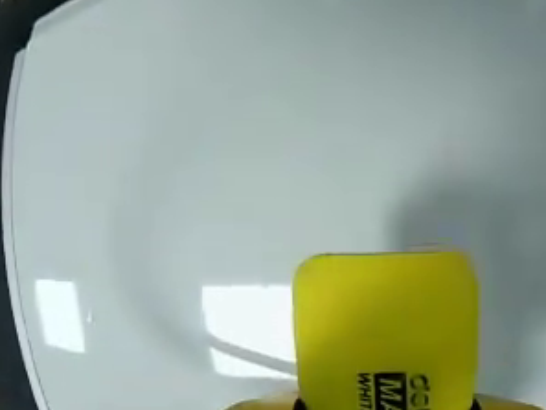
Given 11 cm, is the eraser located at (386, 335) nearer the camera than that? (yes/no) Yes.
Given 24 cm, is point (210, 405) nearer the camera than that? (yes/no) Yes.
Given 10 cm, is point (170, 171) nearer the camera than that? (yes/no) No.
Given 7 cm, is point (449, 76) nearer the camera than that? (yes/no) No.
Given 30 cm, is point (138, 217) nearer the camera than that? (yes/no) Yes.
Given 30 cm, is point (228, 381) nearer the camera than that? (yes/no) Yes.
